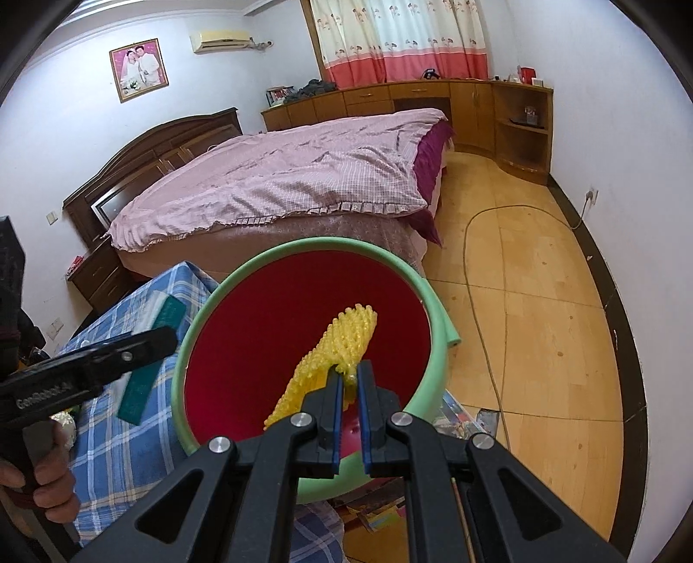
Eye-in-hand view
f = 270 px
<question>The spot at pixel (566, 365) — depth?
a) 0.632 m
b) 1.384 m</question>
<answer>a)</answer>
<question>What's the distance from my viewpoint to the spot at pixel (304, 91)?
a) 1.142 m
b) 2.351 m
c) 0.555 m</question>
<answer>b)</answer>
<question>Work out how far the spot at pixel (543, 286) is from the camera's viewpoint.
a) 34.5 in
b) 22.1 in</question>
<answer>a)</answer>
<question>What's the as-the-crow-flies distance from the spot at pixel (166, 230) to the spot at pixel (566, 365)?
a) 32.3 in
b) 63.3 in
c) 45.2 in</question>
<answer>b)</answer>
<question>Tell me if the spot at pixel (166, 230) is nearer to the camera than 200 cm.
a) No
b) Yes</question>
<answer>b)</answer>
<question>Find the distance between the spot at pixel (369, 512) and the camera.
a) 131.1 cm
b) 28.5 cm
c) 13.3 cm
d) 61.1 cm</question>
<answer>b)</answer>
